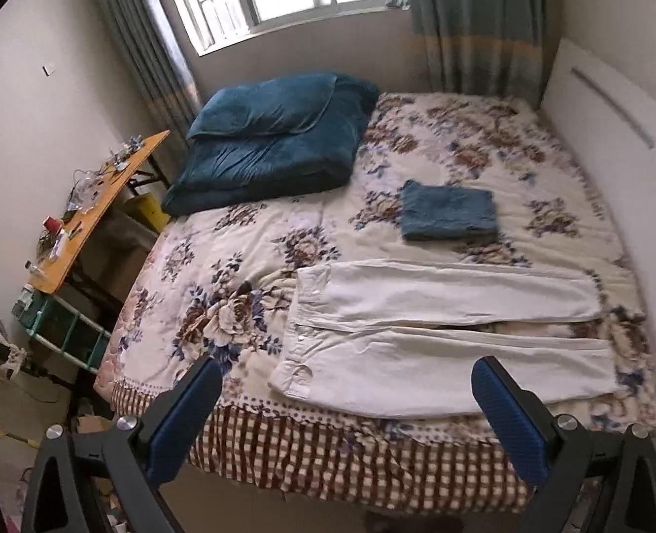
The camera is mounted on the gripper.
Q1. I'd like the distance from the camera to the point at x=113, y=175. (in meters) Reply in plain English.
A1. Roughly 1.370 m.

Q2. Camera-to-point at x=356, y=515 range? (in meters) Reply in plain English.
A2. It's about 0.774 m away.

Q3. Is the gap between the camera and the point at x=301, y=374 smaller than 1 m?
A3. yes

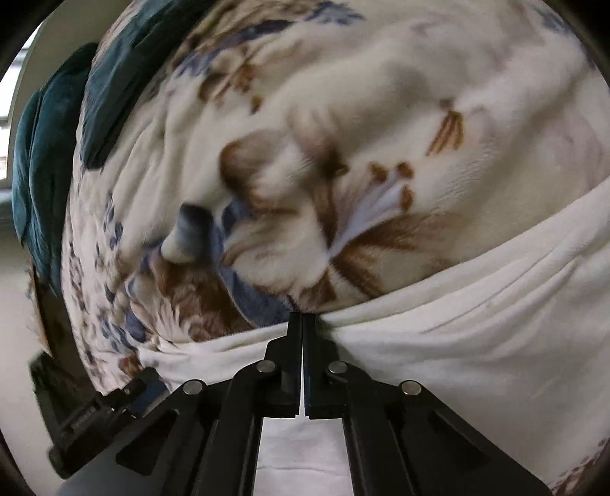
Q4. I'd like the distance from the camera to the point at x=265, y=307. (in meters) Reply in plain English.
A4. Roughly 0.124 m.

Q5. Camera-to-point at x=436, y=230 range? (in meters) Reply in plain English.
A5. It's about 0.085 m away.

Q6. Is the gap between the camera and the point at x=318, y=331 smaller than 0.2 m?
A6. yes

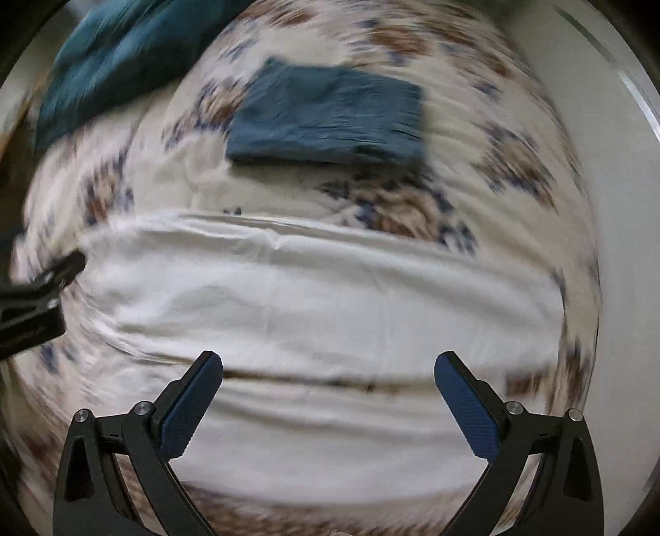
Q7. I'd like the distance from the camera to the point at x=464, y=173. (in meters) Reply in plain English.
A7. Roughly 0.325 m.

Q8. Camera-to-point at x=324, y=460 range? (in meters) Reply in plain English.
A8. It's about 0.276 m away.

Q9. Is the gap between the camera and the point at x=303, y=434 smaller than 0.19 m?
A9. no

